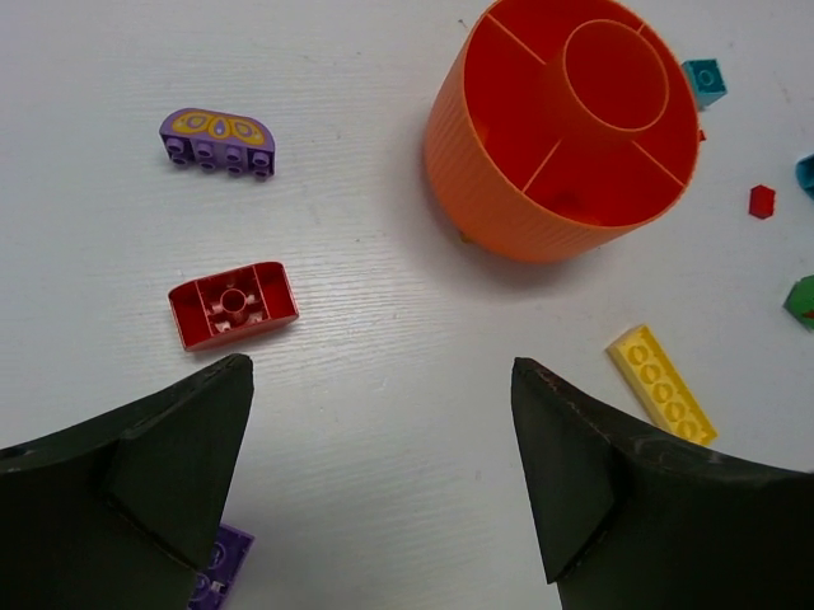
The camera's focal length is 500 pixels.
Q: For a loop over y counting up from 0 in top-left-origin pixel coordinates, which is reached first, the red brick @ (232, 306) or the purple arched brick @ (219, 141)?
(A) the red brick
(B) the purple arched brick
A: B
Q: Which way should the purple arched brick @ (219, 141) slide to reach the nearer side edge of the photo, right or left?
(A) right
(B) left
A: B
